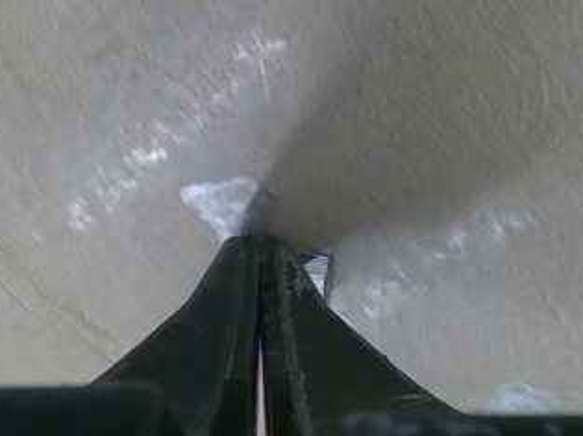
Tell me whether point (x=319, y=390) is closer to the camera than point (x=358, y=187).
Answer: Yes
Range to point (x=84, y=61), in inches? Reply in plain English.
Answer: Point (x=84, y=61) sits about 5.5 inches away.
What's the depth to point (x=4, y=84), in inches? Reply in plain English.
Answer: Depth: 5.7 inches.
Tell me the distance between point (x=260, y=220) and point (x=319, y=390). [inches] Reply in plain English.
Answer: 2.8 inches or so.
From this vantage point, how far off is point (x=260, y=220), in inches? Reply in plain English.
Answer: Roughly 5.9 inches from the viewpoint.
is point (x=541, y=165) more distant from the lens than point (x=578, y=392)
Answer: No
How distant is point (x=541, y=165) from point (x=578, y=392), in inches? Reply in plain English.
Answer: ~2.0 inches
